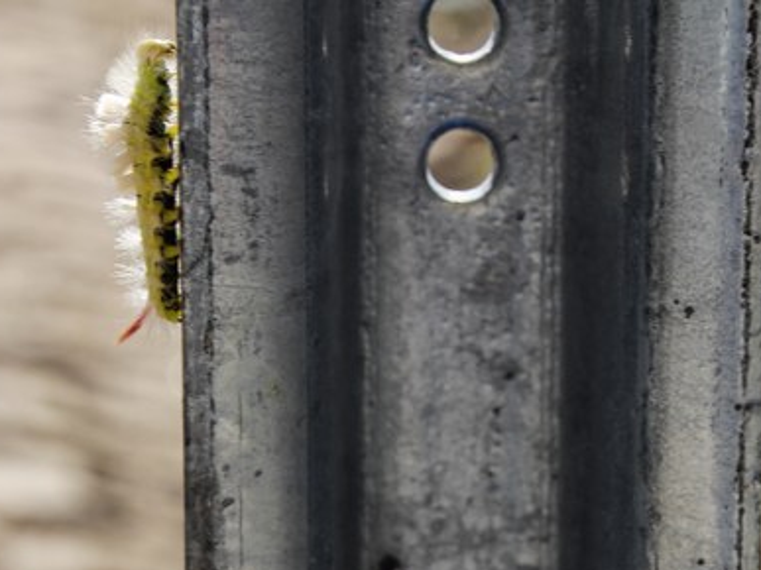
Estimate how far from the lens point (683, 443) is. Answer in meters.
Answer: 0.399 meters
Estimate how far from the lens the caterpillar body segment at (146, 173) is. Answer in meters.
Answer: 0.430 meters
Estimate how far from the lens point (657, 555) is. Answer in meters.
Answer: 0.401 meters
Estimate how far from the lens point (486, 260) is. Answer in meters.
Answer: 0.397 meters
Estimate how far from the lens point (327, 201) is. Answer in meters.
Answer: 0.400 meters
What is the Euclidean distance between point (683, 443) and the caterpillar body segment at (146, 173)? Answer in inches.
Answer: 3.5 inches
